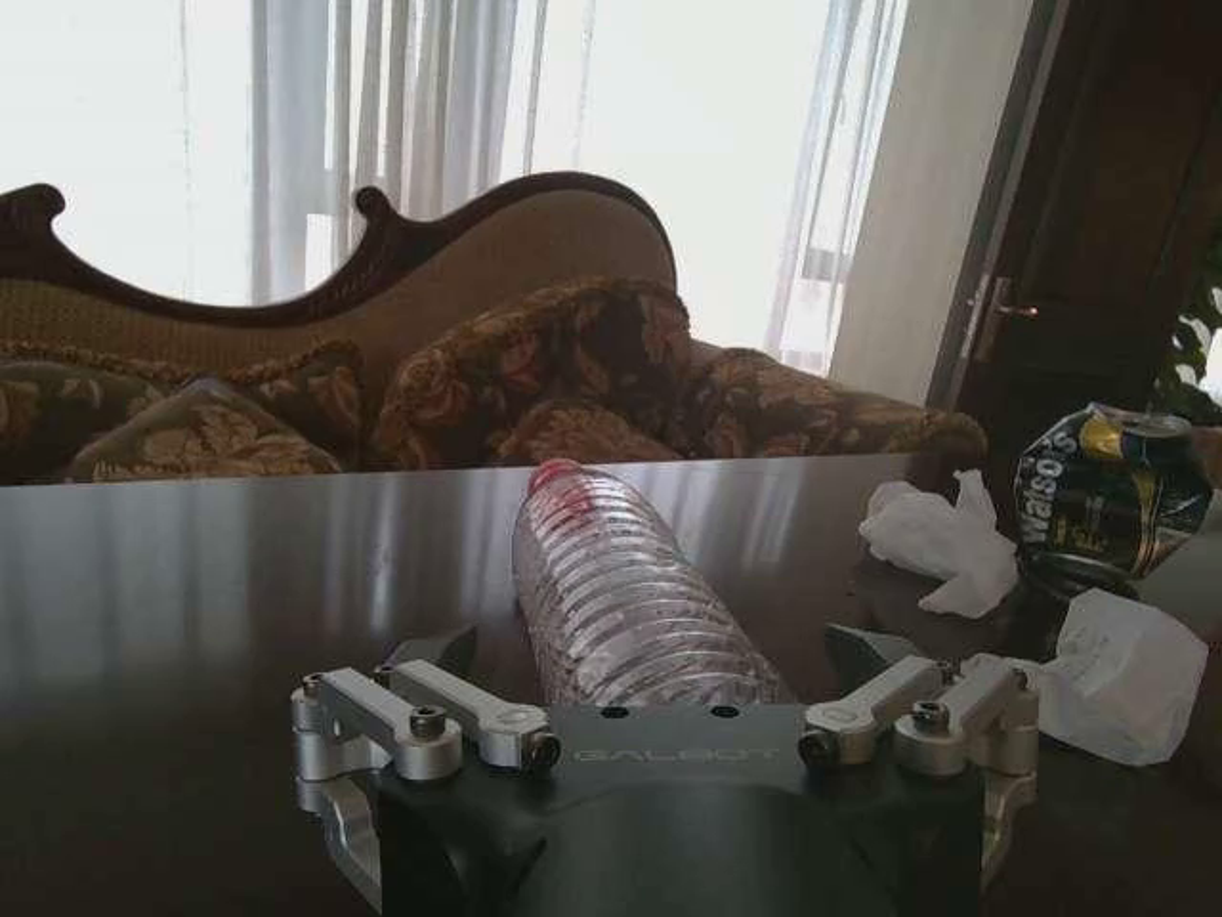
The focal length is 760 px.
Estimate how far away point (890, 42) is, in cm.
276.4
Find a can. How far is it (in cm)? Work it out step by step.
Pixel: (1114, 493)
Endpoints: (1099, 404), (1126, 587)
Span in the image = sqrt((1126 - 1099)**2 + (587 - 404)**2) = 185 px
Real span ~ 10.9 cm
Depth = focal length * real span / span in the image = 760 * 10.9 / 185 = 44.8 cm
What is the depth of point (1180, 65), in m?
2.007
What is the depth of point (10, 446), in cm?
108.9
